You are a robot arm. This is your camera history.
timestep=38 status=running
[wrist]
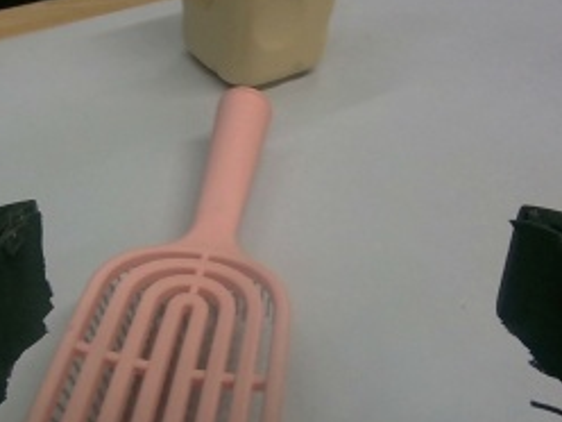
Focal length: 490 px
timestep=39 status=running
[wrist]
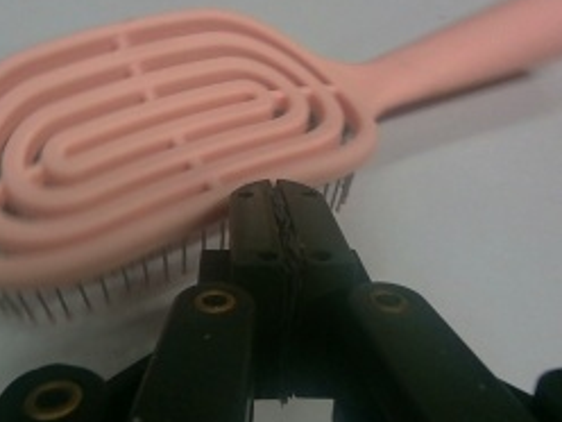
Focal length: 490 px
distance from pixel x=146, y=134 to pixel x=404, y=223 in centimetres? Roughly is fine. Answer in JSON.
{"answer_cm": 9}

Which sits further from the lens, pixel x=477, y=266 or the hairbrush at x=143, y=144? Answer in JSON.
{"answer": "pixel x=477, y=266"}

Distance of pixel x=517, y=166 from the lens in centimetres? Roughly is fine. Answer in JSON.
{"answer_cm": 18}

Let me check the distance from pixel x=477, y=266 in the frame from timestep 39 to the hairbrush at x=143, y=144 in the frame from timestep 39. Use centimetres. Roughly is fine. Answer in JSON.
{"answer_cm": 11}

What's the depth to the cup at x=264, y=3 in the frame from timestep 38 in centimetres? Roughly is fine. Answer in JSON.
{"answer_cm": 28}

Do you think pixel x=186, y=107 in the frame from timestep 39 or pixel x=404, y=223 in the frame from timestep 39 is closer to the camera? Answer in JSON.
{"answer": "pixel x=186, y=107 in the frame from timestep 39"}

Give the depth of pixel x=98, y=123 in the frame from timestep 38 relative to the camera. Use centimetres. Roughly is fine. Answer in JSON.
{"answer_cm": 29}

